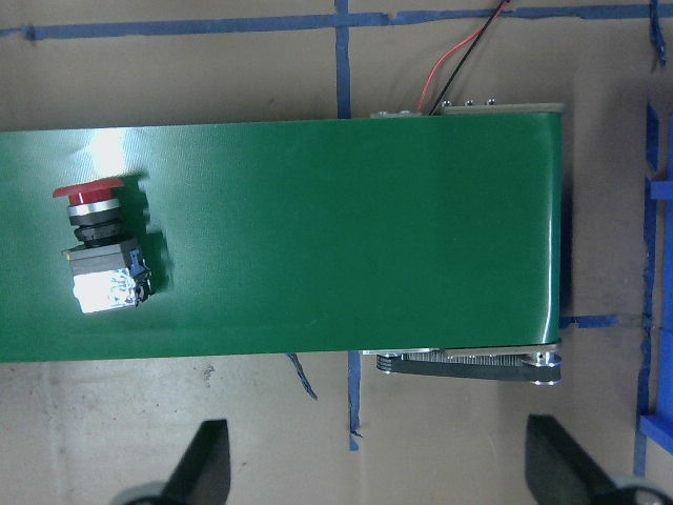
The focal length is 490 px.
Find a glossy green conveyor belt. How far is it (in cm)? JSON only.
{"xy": [405, 231], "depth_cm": 31.7}
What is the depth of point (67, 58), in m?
0.37
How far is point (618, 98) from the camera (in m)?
0.37
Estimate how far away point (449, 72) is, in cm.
37.1
